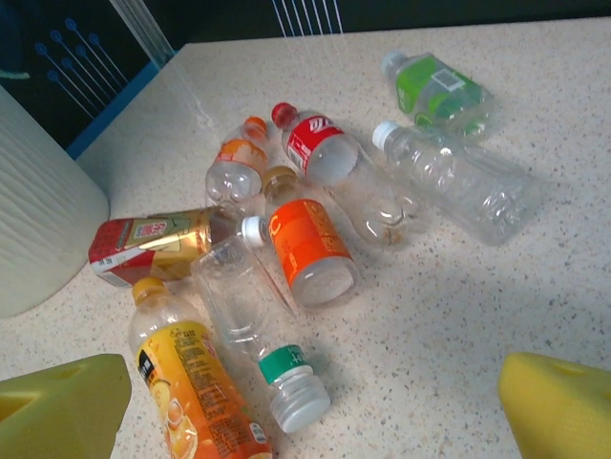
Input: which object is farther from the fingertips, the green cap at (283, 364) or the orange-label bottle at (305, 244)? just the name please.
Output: The orange-label bottle.
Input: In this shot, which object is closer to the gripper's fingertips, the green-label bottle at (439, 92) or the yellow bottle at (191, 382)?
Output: The yellow bottle.
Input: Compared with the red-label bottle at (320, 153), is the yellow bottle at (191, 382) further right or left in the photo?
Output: Left.
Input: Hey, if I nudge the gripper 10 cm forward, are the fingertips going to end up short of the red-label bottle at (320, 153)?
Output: Yep.
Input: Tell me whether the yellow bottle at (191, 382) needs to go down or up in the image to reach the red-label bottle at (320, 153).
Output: Up.
